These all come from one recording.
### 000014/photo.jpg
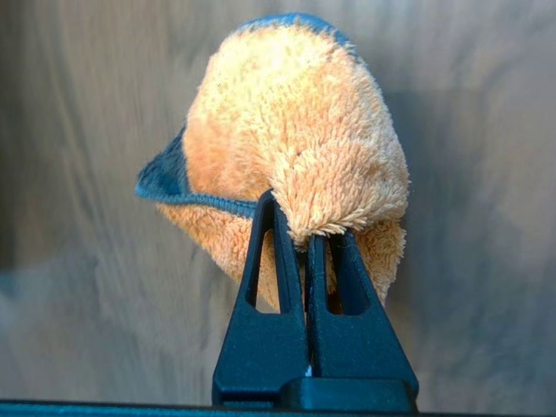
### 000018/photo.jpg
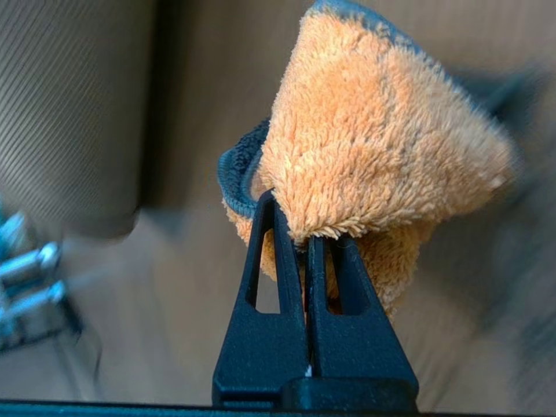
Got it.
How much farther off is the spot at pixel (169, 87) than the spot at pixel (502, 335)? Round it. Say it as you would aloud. Ten centimetres
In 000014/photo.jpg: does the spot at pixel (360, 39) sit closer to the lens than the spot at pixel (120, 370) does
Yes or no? Yes
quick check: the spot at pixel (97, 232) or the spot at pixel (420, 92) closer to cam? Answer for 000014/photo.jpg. The spot at pixel (420, 92)
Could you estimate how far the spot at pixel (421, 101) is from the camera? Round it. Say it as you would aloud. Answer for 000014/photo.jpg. Fourteen centimetres
